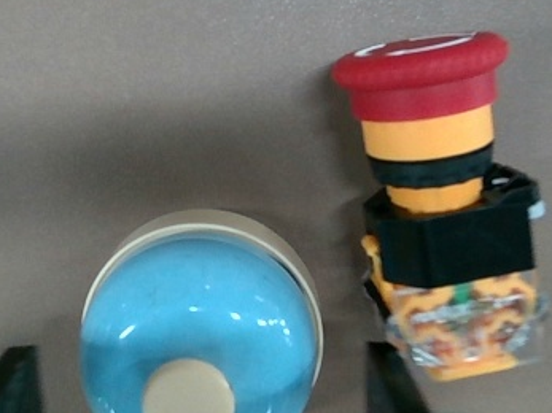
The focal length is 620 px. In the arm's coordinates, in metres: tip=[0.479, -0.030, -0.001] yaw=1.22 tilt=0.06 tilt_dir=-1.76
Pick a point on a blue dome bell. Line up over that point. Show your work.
Blue dome bell: pixel (202, 340)
Where the gripper would land: (201, 361)
Offset right in the image ≈ 0.004 m
Offset up in the image ≈ 0.021 m
Image right, in the arm's axes = (cos(yaw), sin(yaw)) = (cos(1.22), sin(1.22)) = (0.344, 0.939)
Image up, in the arm's axes = (-sin(yaw), cos(yaw)) = (-0.939, 0.344)
Move = offset right * image right + offset up * image up = 0.004 * (0.344, 0.939) + 0.021 * (-0.939, 0.344) = (-0.018, 0.011) m
New position = tip + move = (0.479, -0.030) + (-0.018, 0.011) = (0.461, -0.019) m
Length of the move = sqrt((-0.018)^2 + 0.011^2) = 0.021 m
Lined up to begin with (within 0.02 m)? 0.021 >= 0.02, so no
